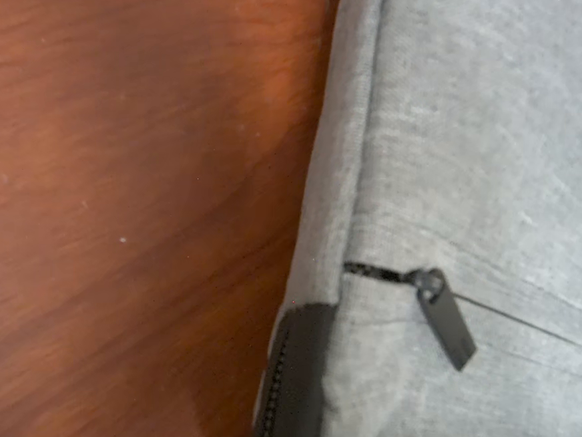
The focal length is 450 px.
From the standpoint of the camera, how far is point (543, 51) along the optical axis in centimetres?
13.5

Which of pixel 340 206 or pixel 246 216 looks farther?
pixel 246 216

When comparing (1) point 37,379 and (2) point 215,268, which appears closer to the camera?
(1) point 37,379

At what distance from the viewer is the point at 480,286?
116mm

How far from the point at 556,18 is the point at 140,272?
14.0cm

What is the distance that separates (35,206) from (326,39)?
92mm

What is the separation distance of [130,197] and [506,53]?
0.109 m

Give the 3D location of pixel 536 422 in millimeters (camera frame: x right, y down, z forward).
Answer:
(67, 53, 123)

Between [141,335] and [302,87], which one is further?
[302,87]

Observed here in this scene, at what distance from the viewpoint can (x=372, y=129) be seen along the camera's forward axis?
11.2 cm

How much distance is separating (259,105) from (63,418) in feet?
0.297

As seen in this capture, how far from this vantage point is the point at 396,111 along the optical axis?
4.48 inches

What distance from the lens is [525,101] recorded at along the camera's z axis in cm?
13.0

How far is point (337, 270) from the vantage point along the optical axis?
0.104 metres

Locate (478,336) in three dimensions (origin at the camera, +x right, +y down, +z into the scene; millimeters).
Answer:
(48, 28, 115)

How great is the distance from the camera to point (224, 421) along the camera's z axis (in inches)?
4.81

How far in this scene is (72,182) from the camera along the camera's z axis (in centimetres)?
10.6

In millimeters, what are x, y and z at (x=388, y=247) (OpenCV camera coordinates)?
(24, 7, 110)

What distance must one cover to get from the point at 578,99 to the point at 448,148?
5.7 cm

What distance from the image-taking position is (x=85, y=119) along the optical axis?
108 mm

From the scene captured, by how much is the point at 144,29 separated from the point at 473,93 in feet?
0.287
